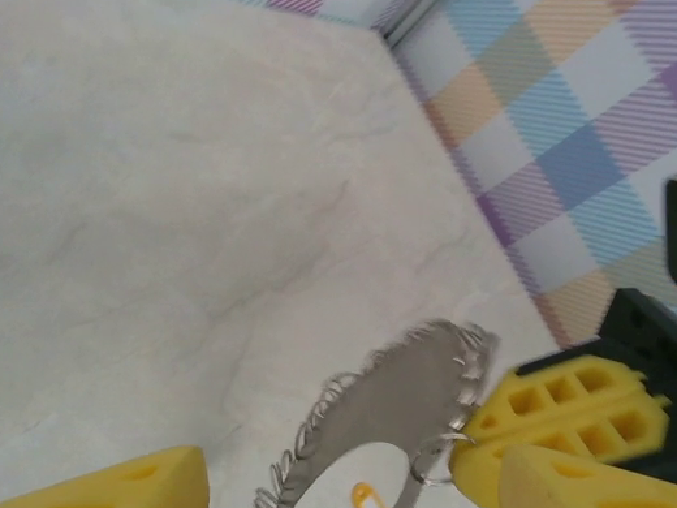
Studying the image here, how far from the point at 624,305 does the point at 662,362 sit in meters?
0.03

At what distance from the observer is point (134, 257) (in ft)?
1.20

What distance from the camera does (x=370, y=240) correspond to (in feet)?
1.76

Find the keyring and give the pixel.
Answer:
(396, 394)

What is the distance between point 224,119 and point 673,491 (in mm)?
476

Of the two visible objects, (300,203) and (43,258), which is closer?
(43,258)

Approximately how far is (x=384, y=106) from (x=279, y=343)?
0.41 meters

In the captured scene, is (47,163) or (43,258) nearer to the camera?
(43,258)

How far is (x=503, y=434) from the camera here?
15.5 centimetres

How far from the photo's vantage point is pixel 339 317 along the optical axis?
458 millimetres

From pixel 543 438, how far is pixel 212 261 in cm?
30.5

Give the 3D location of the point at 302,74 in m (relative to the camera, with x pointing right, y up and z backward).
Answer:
(-0.041, 0.208, -0.606)

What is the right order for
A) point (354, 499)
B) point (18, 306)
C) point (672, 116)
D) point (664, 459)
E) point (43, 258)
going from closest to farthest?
point (664, 459), point (18, 306), point (43, 258), point (354, 499), point (672, 116)

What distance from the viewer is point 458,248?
639 millimetres

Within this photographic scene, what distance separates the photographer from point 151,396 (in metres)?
0.33

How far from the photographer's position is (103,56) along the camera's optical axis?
0.44m

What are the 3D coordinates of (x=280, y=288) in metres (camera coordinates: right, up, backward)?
(-0.049, -0.030, -0.433)

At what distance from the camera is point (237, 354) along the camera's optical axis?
377mm
